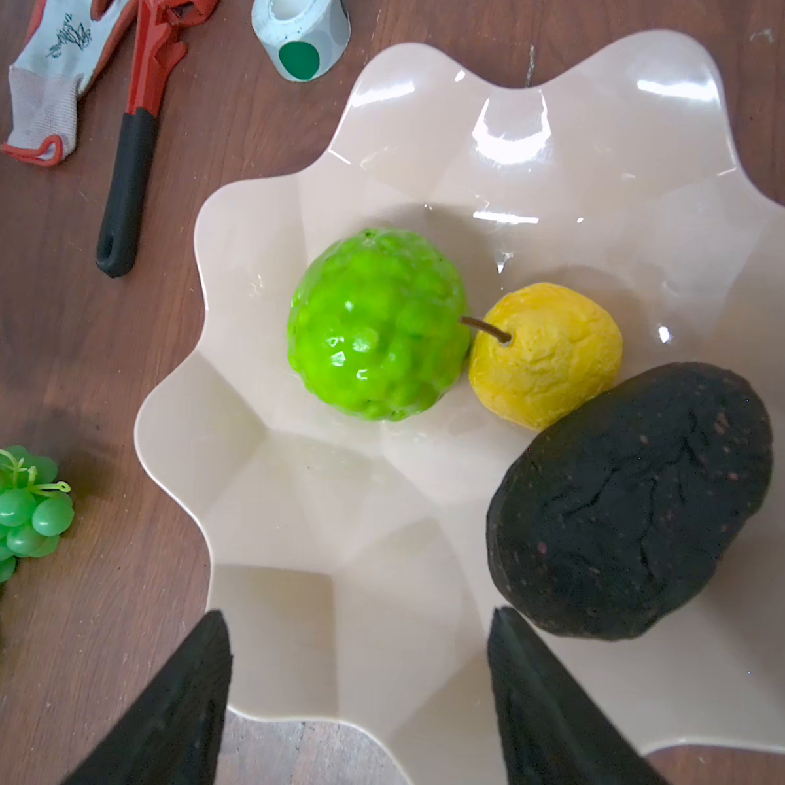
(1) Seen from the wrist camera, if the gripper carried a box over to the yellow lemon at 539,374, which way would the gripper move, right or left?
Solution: right
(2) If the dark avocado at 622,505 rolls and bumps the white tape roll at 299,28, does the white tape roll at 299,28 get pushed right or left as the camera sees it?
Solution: left
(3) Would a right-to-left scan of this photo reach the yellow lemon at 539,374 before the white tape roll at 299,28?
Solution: yes
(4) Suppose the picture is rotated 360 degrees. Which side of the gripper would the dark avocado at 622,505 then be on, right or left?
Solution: right
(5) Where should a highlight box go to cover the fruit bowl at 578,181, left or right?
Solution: right
